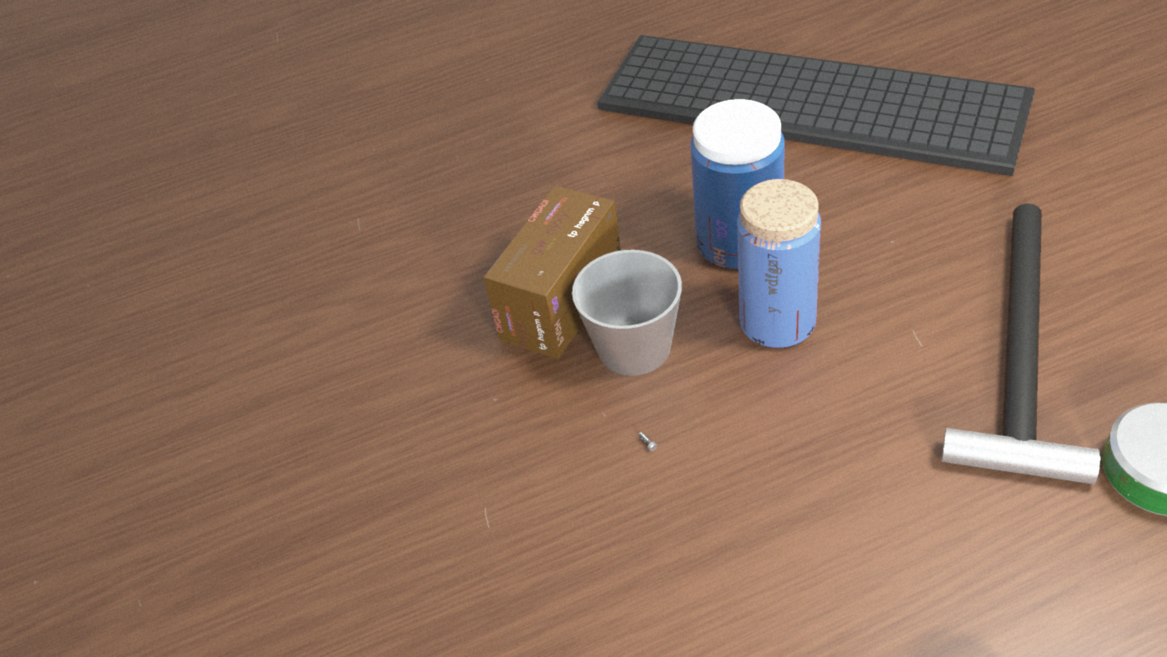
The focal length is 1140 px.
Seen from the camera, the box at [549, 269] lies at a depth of 97.4 cm.
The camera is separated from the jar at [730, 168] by 97.3 cm.
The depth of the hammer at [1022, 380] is 90.7 cm.
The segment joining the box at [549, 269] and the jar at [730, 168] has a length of 17.6 cm.
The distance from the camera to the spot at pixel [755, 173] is 97.4 cm.
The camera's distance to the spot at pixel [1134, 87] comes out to 117.2 cm.
